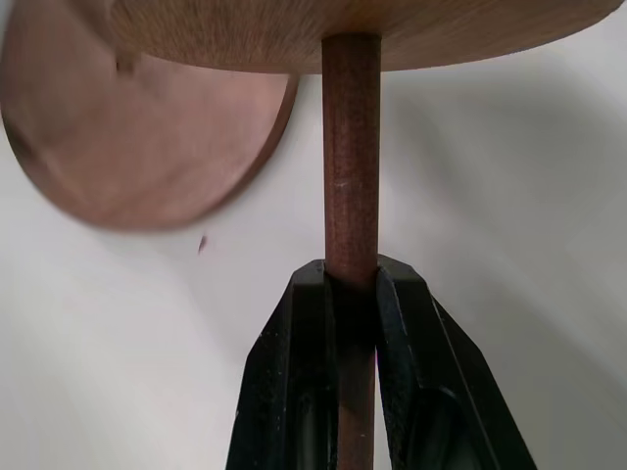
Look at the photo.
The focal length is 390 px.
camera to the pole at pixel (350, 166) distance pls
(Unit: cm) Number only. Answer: 8.2
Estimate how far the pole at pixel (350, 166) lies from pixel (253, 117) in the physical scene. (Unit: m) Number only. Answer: 0.092
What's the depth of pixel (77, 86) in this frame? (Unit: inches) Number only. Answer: 7.1
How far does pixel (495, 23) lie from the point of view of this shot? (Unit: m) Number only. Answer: 0.074
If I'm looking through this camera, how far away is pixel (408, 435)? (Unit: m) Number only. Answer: 0.064
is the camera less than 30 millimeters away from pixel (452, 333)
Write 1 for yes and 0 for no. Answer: 0
